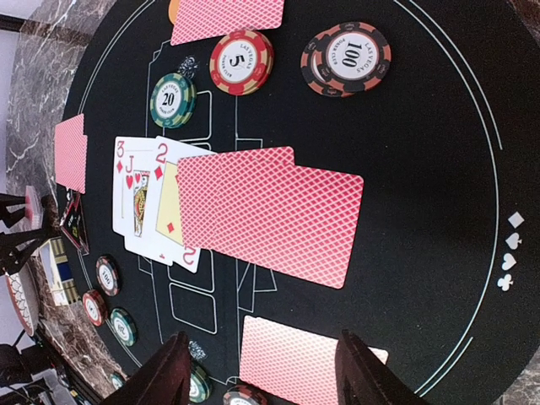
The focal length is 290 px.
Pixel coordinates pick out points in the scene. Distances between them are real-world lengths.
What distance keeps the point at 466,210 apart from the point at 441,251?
24mm

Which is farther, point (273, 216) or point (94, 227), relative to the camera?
point (94, 227)

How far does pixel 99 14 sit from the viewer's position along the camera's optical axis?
246 millimetres

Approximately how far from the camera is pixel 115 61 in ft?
0.749

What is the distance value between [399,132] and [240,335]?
16.5 centimetres

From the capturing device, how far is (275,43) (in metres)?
0.154

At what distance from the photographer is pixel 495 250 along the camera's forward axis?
0.110 metres

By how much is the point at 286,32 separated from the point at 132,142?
0.493 ft

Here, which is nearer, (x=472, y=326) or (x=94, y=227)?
(x=472, y=326)

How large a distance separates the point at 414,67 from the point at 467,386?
18.2cm

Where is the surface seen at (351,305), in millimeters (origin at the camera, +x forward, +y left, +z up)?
(150, -50, -57)

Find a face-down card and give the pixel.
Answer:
(304, 355)

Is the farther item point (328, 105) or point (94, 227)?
point (94, 227)

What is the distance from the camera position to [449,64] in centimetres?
11.2

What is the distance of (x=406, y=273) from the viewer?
0.441 ft

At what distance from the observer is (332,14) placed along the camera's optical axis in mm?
135

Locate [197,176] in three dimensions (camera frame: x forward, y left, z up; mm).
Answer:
(191, 44, 18)

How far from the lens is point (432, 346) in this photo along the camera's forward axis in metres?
0.129
